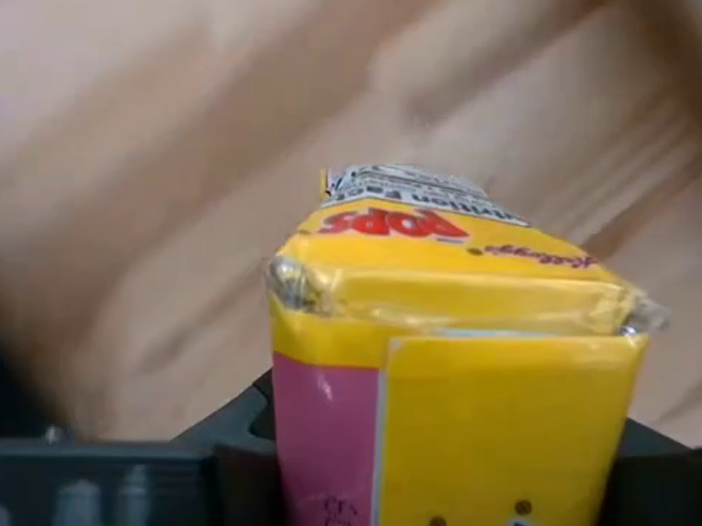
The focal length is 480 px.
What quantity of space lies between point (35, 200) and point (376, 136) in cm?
14.4

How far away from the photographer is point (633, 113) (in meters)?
0.23

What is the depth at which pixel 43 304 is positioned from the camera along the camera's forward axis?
199mm

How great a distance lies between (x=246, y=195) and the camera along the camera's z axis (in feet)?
0.67

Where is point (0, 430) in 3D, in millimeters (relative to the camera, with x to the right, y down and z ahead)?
(-134, 64, 182)

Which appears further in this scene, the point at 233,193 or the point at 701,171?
the point at 701,171

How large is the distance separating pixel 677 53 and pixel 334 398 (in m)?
0.27

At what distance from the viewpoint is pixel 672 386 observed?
23.9 cm

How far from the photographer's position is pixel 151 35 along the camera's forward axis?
19.4 centimetres

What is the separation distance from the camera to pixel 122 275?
0.659 ft

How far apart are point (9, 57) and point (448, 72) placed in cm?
18.0

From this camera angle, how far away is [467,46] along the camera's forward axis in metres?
0.21

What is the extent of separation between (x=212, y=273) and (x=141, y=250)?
1.22 inches

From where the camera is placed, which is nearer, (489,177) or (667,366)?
(489,177)

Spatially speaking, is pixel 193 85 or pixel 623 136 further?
pixel 623 136

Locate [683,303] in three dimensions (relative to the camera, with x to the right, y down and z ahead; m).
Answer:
(0.169, 0.021, 0.236)

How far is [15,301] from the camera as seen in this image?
0.20m
